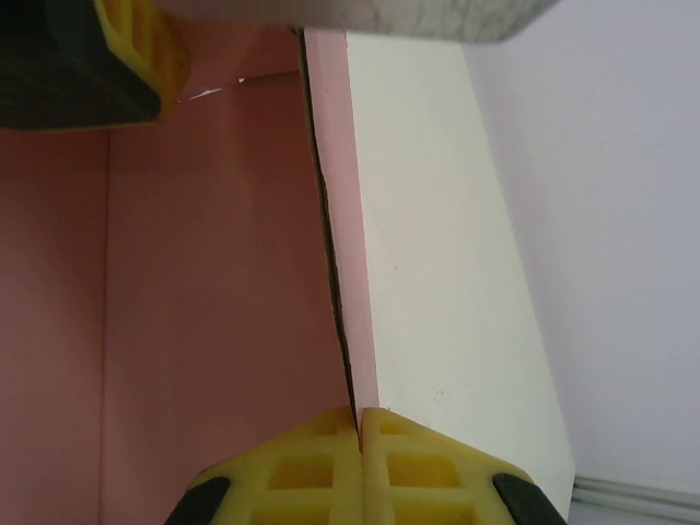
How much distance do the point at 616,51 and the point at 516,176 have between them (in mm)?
154

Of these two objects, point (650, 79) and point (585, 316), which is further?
point (585, 316)

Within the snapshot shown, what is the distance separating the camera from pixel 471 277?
410 mm

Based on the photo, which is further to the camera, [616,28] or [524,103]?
[524,103]

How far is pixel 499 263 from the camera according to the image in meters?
0.471

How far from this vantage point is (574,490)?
2.000ft

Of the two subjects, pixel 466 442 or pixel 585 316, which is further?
pixel 585 316

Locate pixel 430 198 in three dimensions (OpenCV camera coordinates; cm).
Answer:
(6.6, -5.4, 36.2)

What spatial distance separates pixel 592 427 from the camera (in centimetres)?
57.3

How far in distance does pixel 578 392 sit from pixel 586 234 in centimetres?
22.1

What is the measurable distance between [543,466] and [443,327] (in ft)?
0.945

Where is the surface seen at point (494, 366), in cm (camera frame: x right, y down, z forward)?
(14.2, 10.5, 42.6)

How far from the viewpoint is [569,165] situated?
47.4 centimetres

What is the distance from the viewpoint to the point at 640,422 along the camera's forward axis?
53.3cm

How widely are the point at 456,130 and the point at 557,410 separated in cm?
40.7

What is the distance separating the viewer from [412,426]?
81mm

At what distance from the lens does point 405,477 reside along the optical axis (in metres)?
0.073
